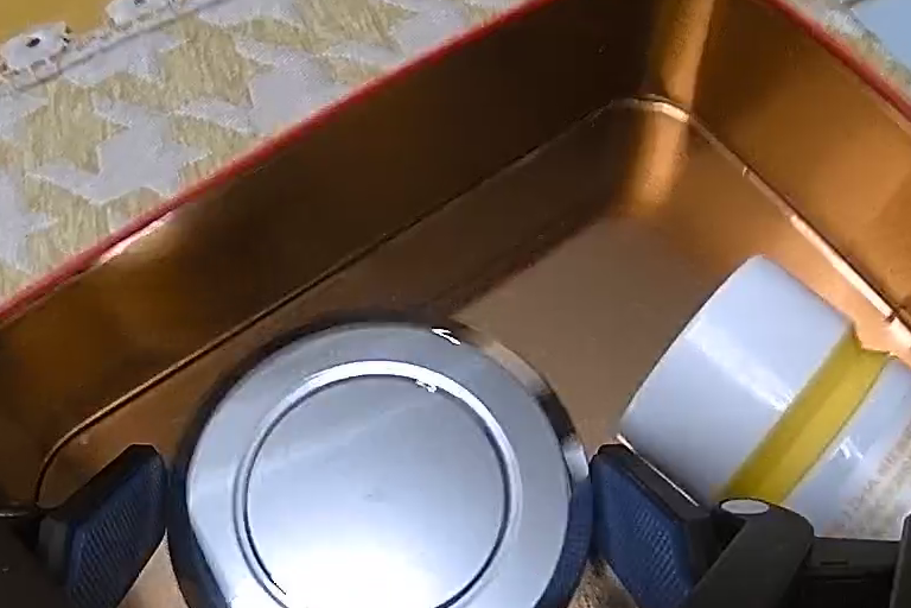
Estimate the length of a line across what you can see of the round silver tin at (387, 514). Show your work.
Physical size: about 6.5 cm
Endpoints: (185, 514), (588, 514)
Apparent size = 588 - 185 = 403 px
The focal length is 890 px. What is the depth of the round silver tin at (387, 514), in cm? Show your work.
Depth = focal length * physical size / apparent size = 890 * 6.5 / 403 = 14.4 cm
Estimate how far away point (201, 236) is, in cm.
15.9
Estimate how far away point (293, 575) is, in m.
0.131
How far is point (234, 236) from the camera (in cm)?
16.4
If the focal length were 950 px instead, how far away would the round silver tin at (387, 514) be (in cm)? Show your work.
Depth = focal length * physical size / apparent size = 950 * 6.5 / 403 = 15.3 cm
